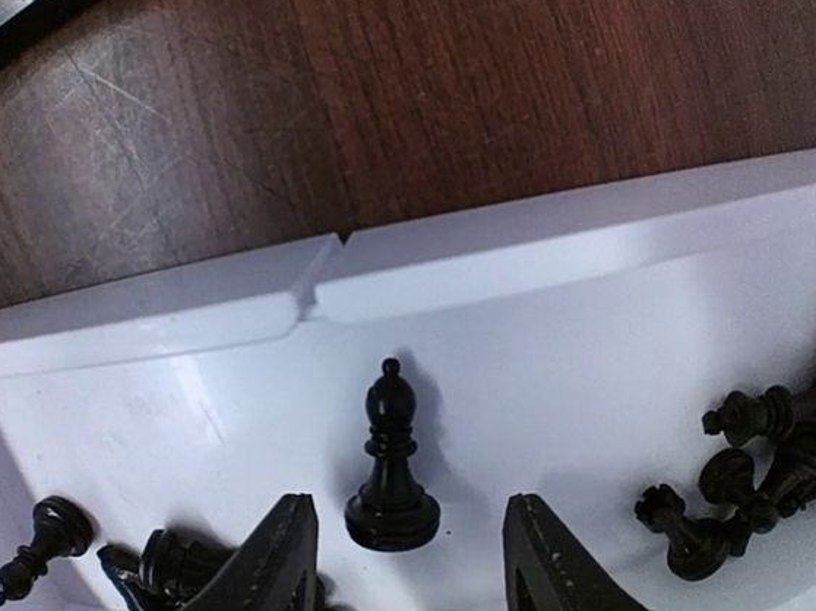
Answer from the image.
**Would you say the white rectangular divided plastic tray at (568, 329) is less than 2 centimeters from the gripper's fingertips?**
No

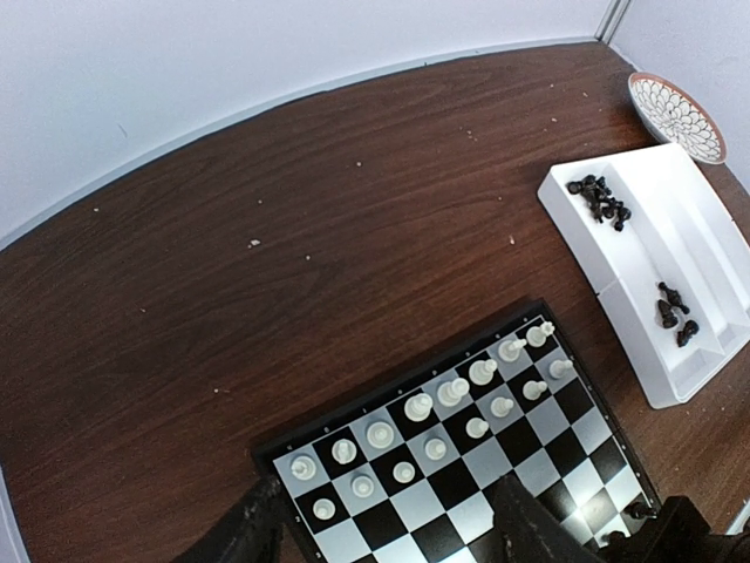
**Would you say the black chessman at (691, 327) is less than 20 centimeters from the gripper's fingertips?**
No

